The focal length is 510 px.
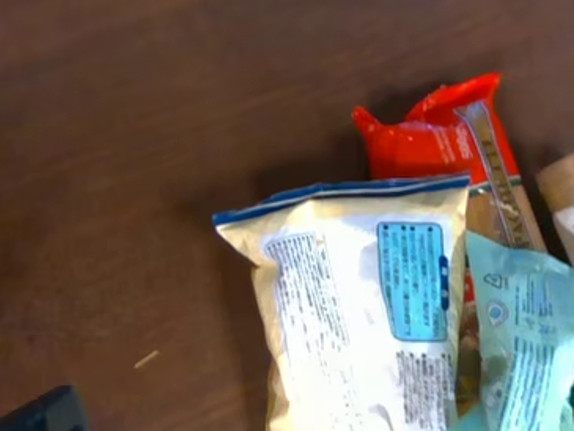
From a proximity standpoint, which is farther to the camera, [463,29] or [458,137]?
[463,29]

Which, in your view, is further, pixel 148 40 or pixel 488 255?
pixel 148 40

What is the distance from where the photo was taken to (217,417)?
30.2 centimetres

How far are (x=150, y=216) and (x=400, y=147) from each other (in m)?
0.161

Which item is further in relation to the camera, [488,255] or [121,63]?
[121,63]

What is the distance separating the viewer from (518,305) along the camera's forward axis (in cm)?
22.8

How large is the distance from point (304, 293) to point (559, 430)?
5.33 inches

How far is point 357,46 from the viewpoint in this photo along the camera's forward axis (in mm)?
341

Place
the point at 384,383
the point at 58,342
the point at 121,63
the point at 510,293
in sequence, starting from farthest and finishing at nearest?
the point at 121,63 → the point at 58,342 → the point at 384,383 → the point at 510,293

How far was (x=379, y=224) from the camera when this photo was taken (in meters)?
0.262

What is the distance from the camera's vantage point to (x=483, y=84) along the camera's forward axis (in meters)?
0.296

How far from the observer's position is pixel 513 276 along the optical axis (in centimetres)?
23.7

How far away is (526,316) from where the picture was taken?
0.224 meters

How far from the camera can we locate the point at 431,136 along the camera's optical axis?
0.279 meters

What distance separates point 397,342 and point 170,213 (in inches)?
6.42

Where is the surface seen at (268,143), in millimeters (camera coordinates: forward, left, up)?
(333, 11, 46)

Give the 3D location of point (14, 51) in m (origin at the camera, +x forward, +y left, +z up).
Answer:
(0.365, 0.181, 0.110)

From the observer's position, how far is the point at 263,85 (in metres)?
0.342

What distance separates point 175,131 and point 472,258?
0.204m

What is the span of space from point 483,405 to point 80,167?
0.278 metres

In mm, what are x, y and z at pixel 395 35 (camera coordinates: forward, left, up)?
(339, -73, 121)

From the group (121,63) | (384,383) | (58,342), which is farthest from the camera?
(121,63)

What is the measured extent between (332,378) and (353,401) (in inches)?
0.65
